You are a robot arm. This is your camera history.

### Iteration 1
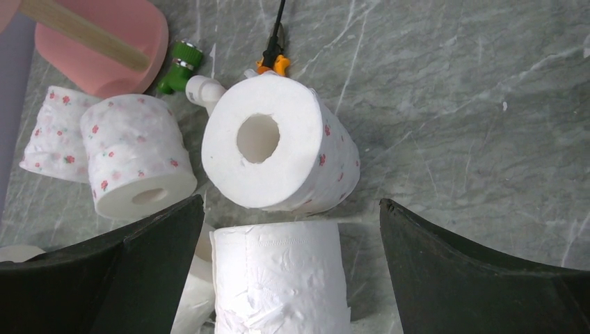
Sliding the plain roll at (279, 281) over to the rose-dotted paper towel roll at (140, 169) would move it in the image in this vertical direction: up.
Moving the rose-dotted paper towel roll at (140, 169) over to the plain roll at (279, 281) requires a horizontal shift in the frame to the right.

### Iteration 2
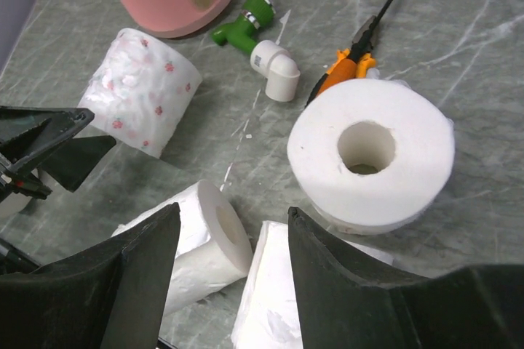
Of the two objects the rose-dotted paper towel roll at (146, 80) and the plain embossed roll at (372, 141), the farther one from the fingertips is the rose-dotted paper towel roll.
